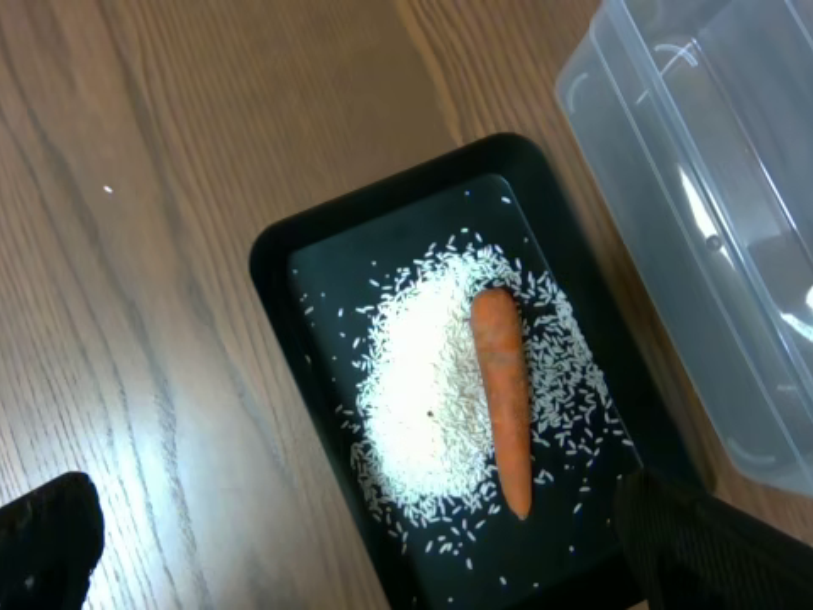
[request] Should someone push the carrot rightward, as the camera sees it, to bring it within the gripper's reach?
[reply] no
[request] Coming at the carrot from the side nearest the gripper: is that from the left or right in the image?
[reply] left
